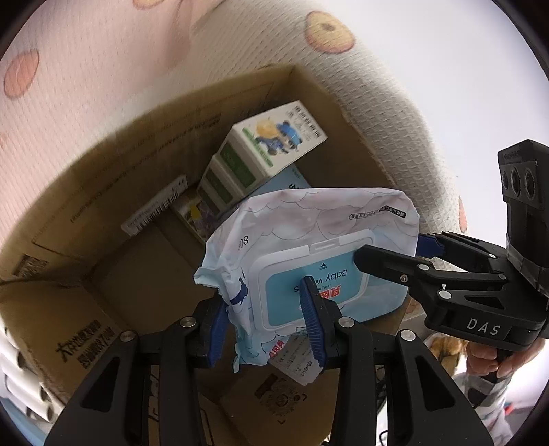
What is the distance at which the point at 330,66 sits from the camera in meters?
0.153

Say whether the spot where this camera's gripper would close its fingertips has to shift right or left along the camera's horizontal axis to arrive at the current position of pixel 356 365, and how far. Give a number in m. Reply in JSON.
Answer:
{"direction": "right", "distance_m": 0.028}

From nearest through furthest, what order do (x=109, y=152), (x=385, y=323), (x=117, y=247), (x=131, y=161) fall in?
(x=109, y=152), (x=131, y=161), (x=385, y=323), (x=117, y=247)

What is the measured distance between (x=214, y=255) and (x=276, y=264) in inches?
1.40

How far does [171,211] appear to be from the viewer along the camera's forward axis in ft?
0.840

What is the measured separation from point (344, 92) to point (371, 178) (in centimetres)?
9.4

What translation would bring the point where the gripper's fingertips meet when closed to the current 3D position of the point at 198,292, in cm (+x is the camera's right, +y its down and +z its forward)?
(-9.6, 4.9, 12.5)

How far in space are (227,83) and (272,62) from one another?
88 mm

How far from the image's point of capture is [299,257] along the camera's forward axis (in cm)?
12.6

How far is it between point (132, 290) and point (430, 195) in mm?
372

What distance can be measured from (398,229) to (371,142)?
3.69 inches

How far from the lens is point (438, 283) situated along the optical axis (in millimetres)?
96

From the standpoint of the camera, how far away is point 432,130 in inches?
6.45

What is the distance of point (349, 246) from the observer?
141 millimetres

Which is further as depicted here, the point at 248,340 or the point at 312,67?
the point at 312,67

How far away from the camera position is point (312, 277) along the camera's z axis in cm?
12.3

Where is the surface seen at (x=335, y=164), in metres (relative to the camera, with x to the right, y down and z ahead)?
(0.069, -0.070, 0.215)

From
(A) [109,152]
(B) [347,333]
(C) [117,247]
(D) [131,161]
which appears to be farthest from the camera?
(C) [117,247]

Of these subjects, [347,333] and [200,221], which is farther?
[200,221]

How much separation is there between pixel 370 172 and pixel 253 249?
154mm

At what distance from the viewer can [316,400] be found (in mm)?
137

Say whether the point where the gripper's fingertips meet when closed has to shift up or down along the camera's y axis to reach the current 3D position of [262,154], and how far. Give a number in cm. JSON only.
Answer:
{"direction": "up", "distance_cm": 9.1}

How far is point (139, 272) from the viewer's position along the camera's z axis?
22.5 cm

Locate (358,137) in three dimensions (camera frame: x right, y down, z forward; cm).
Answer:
(8.4, -8.9, 17.9)

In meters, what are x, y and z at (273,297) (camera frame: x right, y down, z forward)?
(0.001, 0.042, 0.124)

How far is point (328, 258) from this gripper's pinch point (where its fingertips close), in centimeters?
4.1

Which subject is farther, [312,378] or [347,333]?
[312,378]
